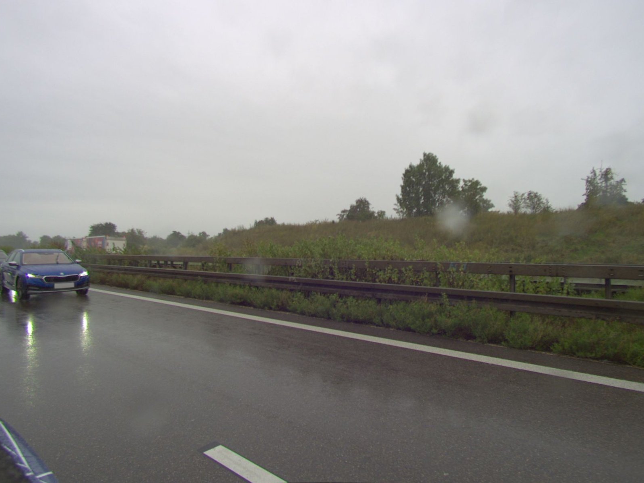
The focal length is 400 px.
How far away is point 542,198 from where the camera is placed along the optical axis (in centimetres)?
3656

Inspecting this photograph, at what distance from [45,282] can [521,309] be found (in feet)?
42.2

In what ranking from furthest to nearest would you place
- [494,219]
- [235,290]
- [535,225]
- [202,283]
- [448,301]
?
[494,219], [535,225], [202,283], [235,290], [448,301]

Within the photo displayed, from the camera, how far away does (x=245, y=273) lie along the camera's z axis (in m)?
12.0

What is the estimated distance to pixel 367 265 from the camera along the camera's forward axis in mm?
8203

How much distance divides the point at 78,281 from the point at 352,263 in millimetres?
9407

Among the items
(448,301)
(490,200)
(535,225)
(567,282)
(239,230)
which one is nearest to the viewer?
(448,301)

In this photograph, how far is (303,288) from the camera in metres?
9.27

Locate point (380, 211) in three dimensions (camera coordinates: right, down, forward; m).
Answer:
(7.39, -3.62, 50.19)

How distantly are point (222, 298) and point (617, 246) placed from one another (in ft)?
89.6

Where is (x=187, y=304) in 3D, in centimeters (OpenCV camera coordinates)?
(-397, 179, 1195)

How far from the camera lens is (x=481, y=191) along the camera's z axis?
60212mm

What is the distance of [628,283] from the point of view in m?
7.43

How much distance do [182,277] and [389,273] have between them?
7820 millimetres

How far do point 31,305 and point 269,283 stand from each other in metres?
7.52

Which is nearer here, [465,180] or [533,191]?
[533,191]

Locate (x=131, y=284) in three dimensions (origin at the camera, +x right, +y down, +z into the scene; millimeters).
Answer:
(-6951, 1530, 14821)

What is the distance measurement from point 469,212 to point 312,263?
35.4 meters

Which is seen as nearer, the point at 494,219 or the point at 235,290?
the point at 235,290

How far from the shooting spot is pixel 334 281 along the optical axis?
8.59m

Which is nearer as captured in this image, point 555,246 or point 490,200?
point 555,246

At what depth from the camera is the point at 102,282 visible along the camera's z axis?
1720cm

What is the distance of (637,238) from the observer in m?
26.5
